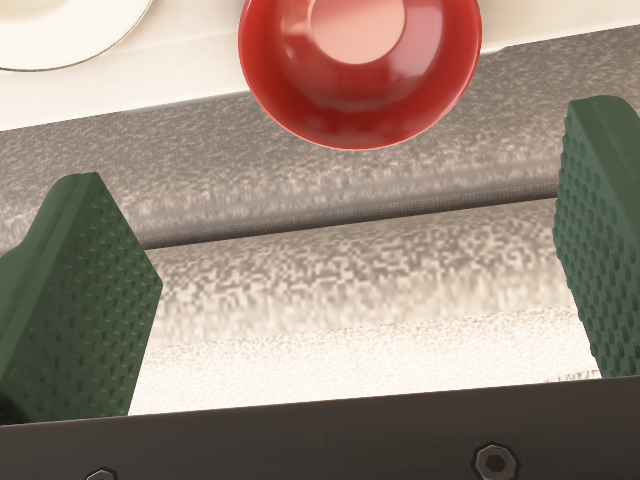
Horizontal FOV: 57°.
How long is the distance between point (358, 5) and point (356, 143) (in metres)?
0.056

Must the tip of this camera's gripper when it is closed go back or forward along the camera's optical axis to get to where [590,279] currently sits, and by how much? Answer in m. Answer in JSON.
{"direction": "back", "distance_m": 0.022}

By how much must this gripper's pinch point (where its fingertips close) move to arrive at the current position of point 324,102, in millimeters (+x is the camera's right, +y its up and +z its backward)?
(-1, 54, -132)

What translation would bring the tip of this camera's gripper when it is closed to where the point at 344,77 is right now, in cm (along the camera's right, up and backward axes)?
(0.8, 6.4, -13.0)

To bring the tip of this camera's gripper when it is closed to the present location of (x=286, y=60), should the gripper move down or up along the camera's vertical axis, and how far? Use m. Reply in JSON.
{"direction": "up", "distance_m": 0.069}

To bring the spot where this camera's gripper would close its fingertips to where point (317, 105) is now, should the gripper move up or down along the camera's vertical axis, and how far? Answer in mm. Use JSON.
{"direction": "up", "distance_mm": 52}

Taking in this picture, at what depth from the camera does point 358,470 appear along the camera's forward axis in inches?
2.43

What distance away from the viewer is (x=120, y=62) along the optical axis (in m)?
0.269

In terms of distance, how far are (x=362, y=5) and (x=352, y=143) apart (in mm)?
56

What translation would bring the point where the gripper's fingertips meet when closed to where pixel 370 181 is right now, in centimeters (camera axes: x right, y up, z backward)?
(5.1, 5.5, -50.2)

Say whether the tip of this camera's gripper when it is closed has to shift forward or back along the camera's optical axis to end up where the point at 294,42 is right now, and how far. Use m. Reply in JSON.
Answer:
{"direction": "forward", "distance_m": 0.118}

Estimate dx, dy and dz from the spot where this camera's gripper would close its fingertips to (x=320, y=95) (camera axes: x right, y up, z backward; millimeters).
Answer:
(-3, 57, -131)

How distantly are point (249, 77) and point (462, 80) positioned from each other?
0.084 meters

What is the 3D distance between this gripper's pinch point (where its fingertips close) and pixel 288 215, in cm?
51.8

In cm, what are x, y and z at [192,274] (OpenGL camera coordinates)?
(-12.8, -3.5, -59.6)

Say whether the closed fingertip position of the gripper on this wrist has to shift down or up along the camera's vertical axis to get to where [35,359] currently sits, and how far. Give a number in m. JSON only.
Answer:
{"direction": "down", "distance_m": 0.027}

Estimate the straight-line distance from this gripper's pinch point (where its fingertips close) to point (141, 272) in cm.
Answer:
4.9

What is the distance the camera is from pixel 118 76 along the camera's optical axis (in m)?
0.274

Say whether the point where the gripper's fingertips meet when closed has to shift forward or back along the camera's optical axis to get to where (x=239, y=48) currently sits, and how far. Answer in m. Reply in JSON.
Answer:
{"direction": "forward", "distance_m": 0.094}

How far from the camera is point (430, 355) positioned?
56.9 centimetres
